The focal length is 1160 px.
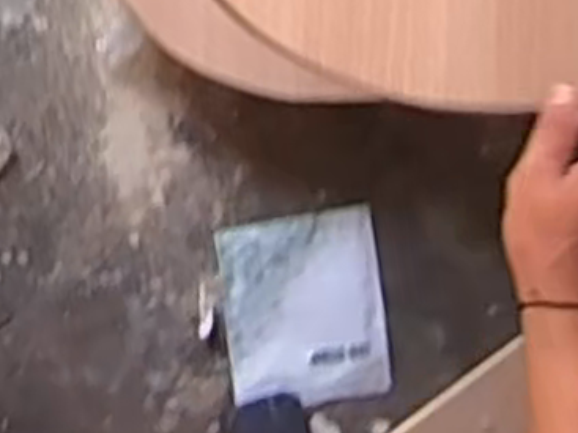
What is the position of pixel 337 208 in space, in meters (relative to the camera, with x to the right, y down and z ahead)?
(0.047, -0.008, 1.160)

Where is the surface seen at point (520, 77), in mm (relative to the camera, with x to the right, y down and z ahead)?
(125, -75, 654)

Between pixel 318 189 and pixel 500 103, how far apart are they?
0.511 meters

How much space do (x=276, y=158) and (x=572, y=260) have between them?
0.572m

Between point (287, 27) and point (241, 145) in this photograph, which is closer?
point (287, 27)

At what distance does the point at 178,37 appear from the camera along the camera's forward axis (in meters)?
1.020

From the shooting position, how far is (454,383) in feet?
3.928

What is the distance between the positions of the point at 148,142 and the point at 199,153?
1.95 inches

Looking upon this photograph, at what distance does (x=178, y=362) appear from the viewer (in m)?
1.139

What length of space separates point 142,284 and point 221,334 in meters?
0.092

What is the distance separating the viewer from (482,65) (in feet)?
2.139

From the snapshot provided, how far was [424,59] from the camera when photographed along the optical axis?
64.7 centimetres

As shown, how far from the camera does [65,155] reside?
3.563ft

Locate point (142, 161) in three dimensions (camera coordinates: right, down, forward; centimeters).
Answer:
(-13.9, -5.3, 110.3)

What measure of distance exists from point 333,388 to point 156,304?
7.92 inches

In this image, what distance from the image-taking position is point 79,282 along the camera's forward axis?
3.642 ft

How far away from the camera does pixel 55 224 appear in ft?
3.596

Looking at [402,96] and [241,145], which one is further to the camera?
[241,145]

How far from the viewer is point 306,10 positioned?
2.058 ft

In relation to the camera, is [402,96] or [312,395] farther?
[312,395]

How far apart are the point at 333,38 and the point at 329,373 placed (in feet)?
1.981
